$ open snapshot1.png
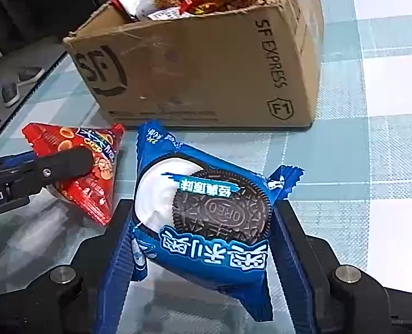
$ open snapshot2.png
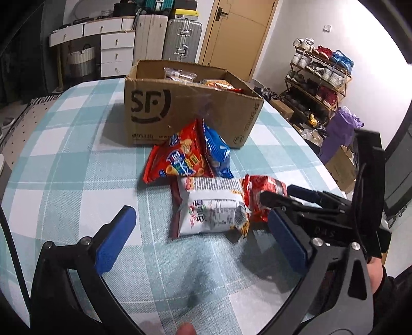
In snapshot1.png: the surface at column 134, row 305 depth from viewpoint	0.226 m
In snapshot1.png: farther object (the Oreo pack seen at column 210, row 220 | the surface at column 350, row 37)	the surface at column 350, row 37
